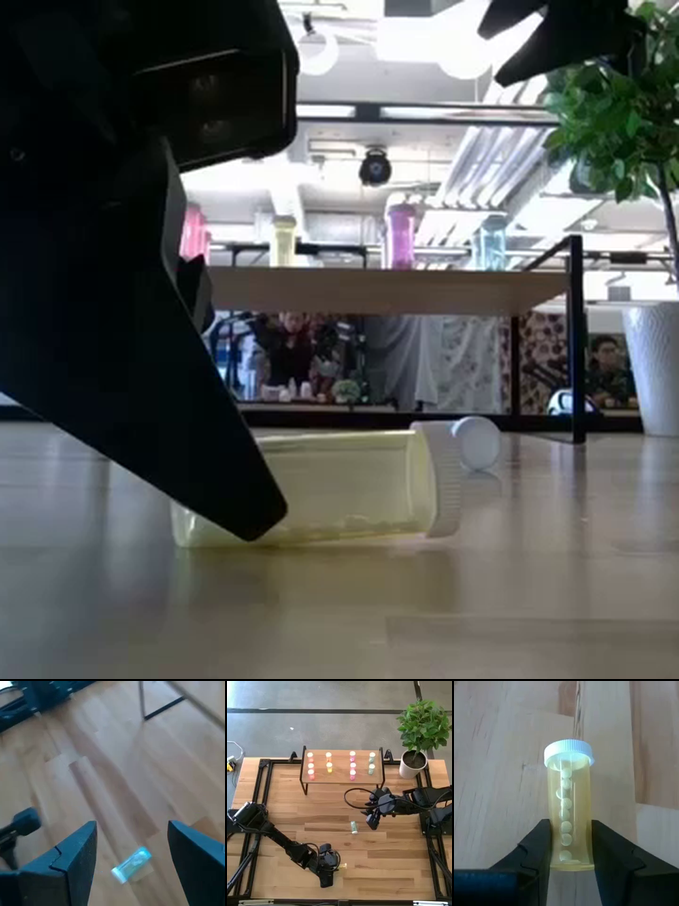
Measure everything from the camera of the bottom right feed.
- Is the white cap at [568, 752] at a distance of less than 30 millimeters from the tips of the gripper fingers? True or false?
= false
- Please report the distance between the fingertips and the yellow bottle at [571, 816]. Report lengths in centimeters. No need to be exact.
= 2
